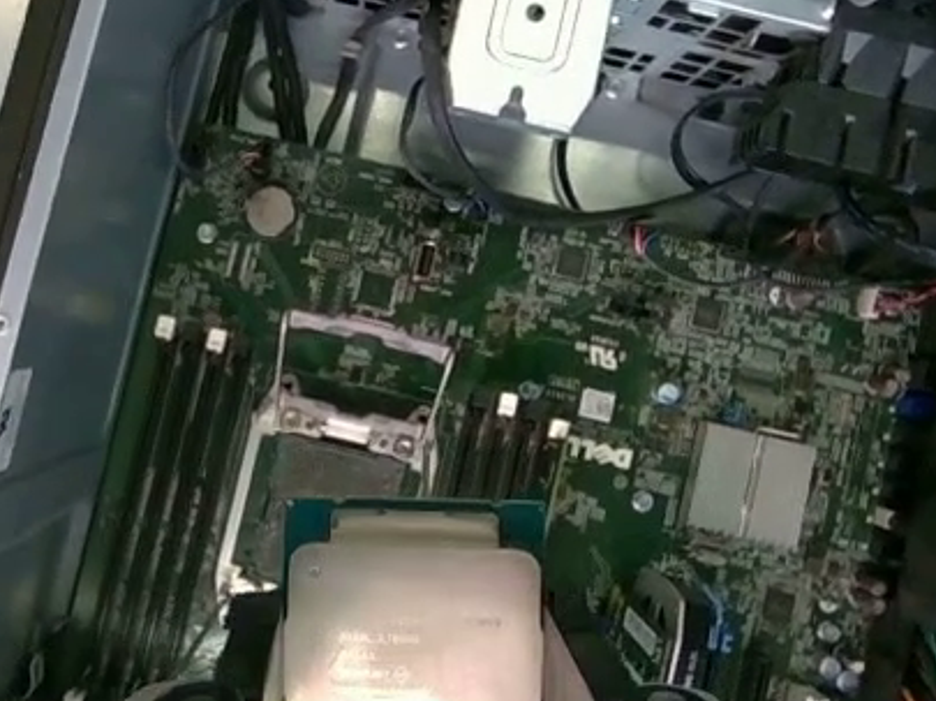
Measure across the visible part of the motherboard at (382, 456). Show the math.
True span ≈ 30.2 cm
Edge pixels: (121, 400), (864, 561)
Span in pixels = √((864 - 121)² + (561 - 400)²) = 760 px
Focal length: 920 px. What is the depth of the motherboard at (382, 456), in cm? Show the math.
Distance from the camera = focal length × true span / span in pixels = 920 × 30.2 / 760 = 36.6 cm
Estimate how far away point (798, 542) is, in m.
0.361
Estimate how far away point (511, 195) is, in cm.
37.2
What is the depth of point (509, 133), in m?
0.389
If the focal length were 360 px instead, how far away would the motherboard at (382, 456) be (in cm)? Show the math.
Distance from the camera = focal length × true span / span in pixels = 360 × 30.2 / 760 = 14.3 cm
